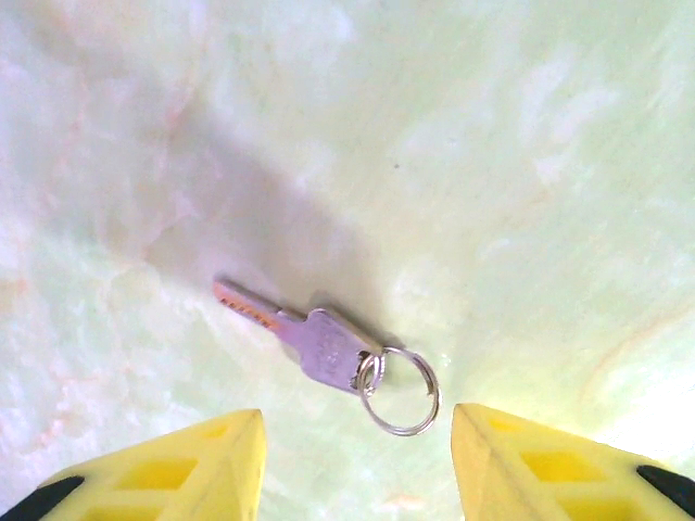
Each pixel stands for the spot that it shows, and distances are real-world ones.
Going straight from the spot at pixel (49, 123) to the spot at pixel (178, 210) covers 2.0 inches.
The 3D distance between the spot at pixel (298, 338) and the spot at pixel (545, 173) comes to 2.8 inches.
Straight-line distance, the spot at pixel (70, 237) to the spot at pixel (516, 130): 5.5 inches.
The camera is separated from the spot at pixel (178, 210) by 4.5 inches.
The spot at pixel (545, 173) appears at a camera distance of 2.9 inches.
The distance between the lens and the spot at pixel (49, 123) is 4.9 inches.
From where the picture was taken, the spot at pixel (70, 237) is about 5.5 inches away.
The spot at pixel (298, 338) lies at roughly 4.4 inches from the camera.
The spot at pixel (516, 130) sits 2.9 inches from the camera.
